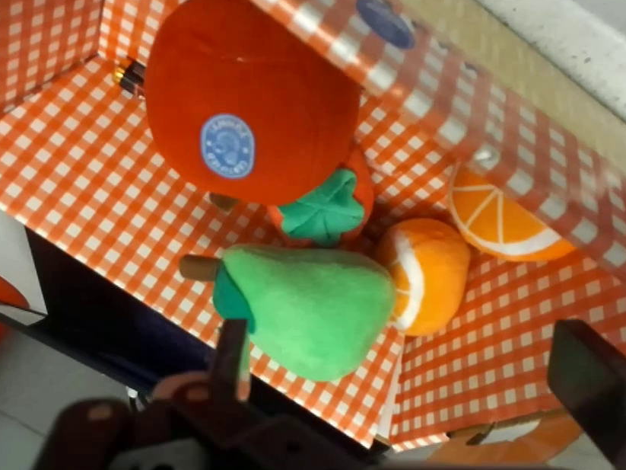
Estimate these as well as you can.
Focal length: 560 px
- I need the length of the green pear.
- I make the green pear about 3.4 in.
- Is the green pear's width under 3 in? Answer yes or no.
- yes
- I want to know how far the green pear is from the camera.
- I'd estimate 9.9 in.
